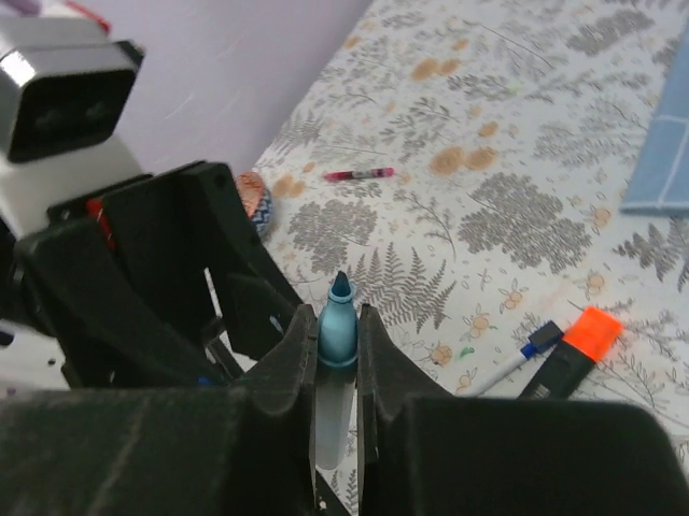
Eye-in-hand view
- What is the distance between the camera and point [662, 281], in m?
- I'd estimate 0.295 meters.
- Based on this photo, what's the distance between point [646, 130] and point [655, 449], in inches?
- Somewhere around 16.2 inches.
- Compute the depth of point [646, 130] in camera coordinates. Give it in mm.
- I'd estimate 351 millimeters.
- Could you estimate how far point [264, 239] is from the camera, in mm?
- Around 617 millimeters.
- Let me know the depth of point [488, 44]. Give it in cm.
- It's roughly 51.9 centimeters from the lens.
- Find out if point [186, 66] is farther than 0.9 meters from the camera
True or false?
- False
